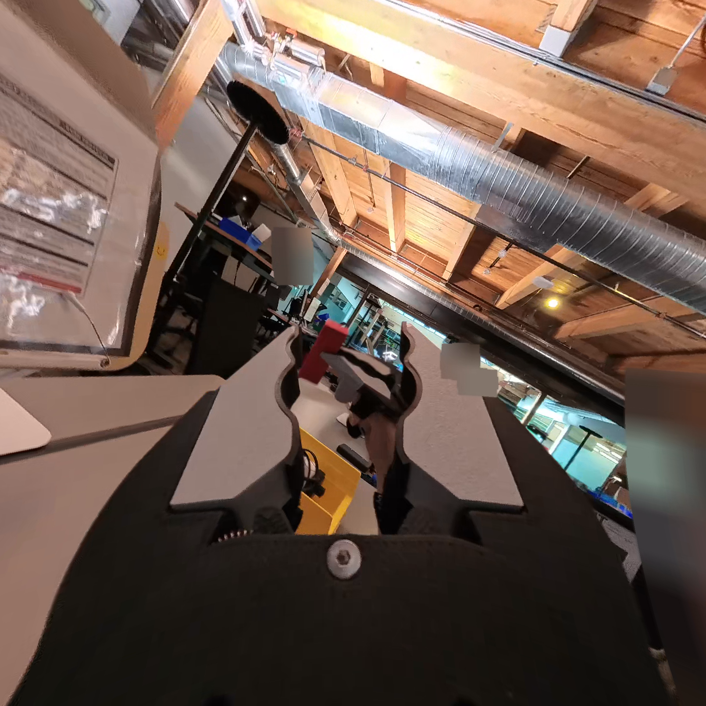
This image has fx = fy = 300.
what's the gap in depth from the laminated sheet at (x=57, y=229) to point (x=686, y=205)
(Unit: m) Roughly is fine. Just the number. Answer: 2.14
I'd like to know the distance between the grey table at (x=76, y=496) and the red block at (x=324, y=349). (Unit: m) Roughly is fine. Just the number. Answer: 0.34
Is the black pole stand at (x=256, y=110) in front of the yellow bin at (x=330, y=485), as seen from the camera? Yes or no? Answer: No
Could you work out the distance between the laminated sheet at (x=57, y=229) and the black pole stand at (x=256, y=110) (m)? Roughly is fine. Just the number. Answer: 1.95
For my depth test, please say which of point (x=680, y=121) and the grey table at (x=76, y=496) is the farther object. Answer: point (x=680, y=121)
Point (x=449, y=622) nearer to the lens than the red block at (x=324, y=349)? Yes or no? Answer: Yes
